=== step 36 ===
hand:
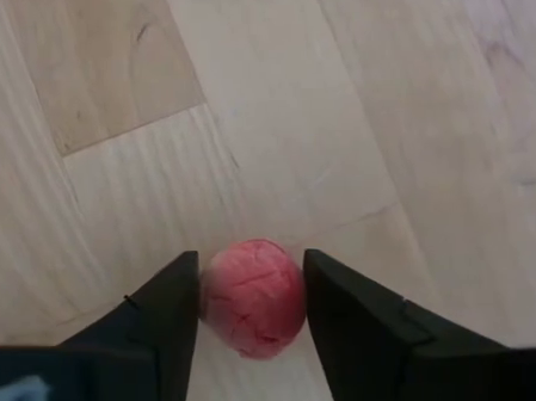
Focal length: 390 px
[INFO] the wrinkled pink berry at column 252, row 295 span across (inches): 1
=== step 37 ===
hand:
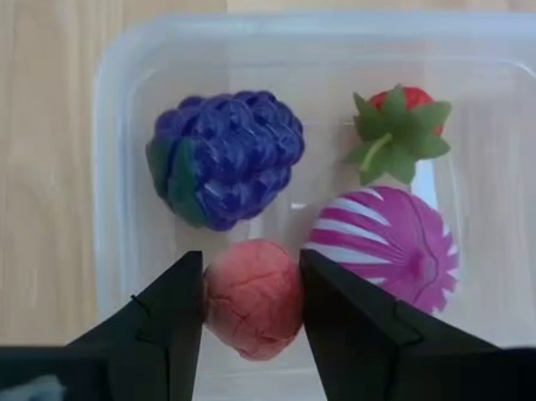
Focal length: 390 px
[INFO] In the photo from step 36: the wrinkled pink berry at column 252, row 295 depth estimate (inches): 4
